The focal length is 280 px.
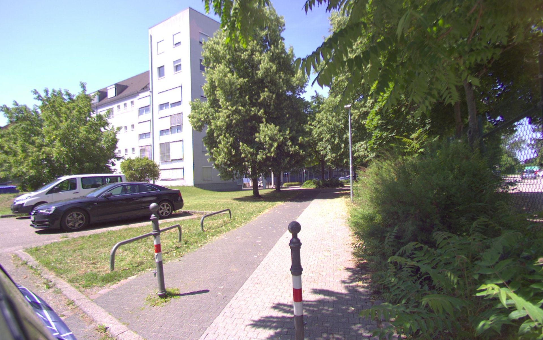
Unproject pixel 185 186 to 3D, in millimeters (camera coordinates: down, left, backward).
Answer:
(1923, 9250, -31836)

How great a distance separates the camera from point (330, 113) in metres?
16.0

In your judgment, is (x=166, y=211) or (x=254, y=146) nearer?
(x=166, y=211)

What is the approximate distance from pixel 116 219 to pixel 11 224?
16.9 ft

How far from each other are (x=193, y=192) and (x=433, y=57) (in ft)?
87.2

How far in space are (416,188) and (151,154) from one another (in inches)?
1407

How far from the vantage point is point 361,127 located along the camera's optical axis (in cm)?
1695

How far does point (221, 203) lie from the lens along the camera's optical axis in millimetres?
15678

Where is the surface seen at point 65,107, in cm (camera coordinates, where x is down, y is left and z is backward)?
(-449, 1520, -2122)

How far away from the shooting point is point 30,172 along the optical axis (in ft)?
59.5

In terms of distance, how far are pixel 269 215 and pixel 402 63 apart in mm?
8895

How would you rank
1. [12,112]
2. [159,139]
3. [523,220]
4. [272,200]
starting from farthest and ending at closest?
[159,139] → [12,112] → [272,200] → [523,220]

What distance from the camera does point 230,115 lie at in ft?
52.7

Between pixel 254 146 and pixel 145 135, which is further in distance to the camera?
pixel 145 135

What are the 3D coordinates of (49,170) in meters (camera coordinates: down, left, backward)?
(0.12, 15.64, -20.25)

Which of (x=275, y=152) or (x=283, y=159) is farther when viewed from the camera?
(x=283, y=159)

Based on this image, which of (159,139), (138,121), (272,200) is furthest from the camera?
(138,121)

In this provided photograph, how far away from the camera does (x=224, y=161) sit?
1637cm

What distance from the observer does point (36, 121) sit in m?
23.5

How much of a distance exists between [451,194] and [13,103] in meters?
27.0

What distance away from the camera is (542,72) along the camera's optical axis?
6.94 feet

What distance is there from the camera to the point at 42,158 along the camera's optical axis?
768 inches

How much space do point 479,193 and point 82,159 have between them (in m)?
27.2
